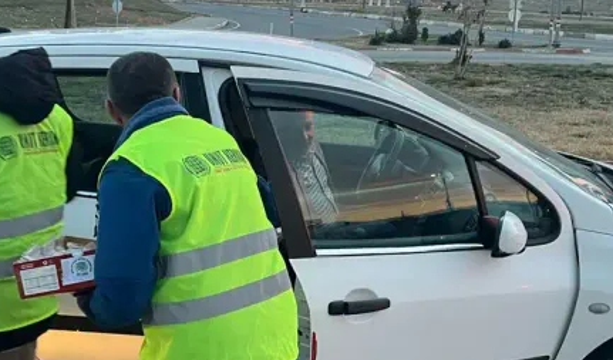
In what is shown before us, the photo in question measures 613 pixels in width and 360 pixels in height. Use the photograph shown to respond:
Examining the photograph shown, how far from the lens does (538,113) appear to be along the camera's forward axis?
14.3 m

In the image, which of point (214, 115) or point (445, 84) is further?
point (445, 84)

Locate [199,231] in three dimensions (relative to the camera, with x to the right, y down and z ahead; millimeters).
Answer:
(-254, 121, 2188)

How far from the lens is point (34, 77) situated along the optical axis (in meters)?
2.62

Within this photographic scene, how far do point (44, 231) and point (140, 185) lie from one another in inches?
28.8

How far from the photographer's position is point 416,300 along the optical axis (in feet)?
10.3

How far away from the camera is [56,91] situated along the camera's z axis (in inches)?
109

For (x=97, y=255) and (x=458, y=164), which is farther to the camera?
(x=458, y=164)

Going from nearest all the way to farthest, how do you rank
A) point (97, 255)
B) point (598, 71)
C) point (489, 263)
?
1. point (97, 255)
2. point (489, 263)
3. point (598, 71)

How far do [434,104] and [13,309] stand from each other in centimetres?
175

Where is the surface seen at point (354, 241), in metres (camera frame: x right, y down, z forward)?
(0.17, 0.21, 3.23)

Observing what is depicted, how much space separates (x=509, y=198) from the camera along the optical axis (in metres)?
3.43

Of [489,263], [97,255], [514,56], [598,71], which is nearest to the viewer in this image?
[97,255]

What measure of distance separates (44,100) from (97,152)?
760 mm

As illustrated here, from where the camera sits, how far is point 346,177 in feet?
11.3

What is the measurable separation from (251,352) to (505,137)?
69.1 inches

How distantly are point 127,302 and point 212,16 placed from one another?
52496mm

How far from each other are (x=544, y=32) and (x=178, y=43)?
44490 millimetres

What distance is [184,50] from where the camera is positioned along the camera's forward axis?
11.1 feet

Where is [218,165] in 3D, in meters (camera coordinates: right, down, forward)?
(-0.21, -0.03, 2.24)

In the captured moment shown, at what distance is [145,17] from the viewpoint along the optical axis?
46605 mm

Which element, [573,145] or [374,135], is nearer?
[374,135]

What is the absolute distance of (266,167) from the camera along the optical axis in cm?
315
